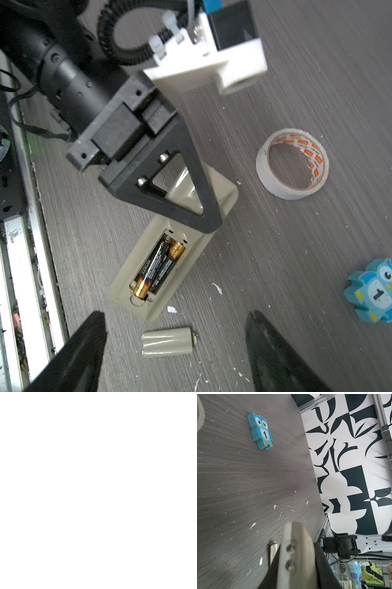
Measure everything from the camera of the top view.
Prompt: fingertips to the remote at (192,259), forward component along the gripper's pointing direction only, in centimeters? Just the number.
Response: 7.8

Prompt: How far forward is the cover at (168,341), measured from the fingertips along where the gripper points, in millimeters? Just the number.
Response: 95

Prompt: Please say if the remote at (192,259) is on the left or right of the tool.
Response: right

